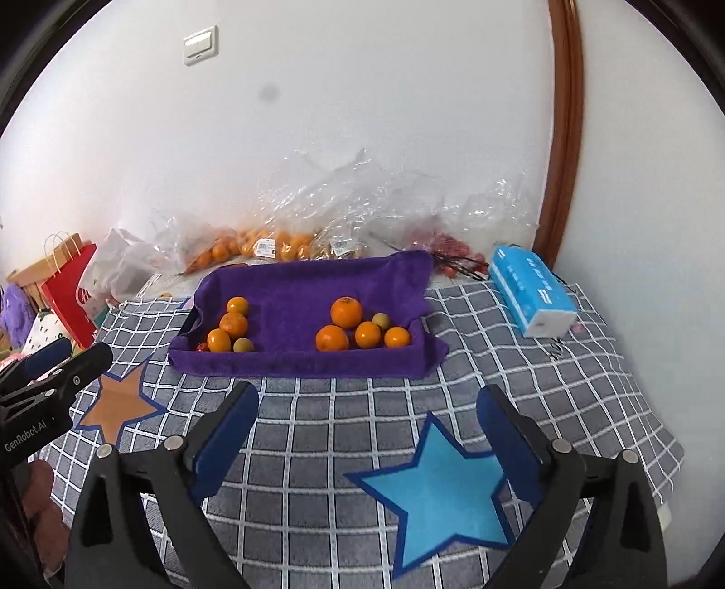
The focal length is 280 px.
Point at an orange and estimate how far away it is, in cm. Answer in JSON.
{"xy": [331, 338], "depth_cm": 32.5}
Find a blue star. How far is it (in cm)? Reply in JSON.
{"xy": [444, 495], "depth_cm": 20.7}
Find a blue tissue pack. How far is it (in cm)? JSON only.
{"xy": [542, 309], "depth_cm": 31.5}
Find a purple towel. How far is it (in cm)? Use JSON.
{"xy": [290, 297], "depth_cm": 43.9}
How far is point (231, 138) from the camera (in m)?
0.467
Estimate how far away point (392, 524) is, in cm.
18.9
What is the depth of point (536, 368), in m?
0.303
